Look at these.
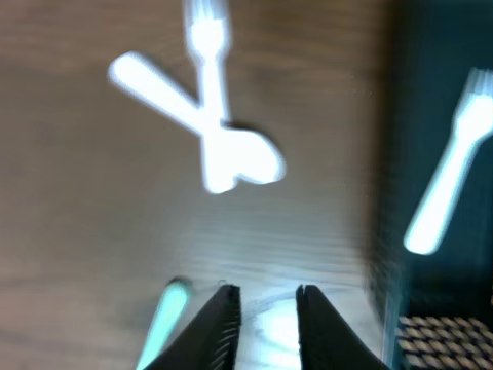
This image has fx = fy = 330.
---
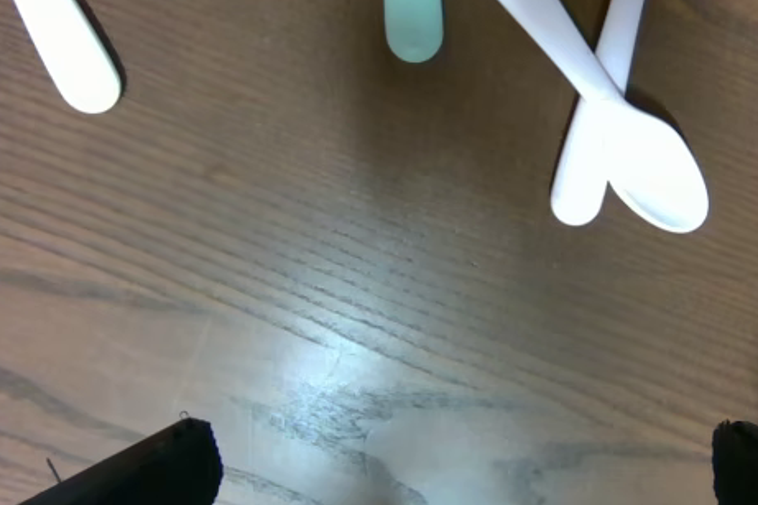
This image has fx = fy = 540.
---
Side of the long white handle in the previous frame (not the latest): right.
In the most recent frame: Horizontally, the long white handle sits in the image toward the left.
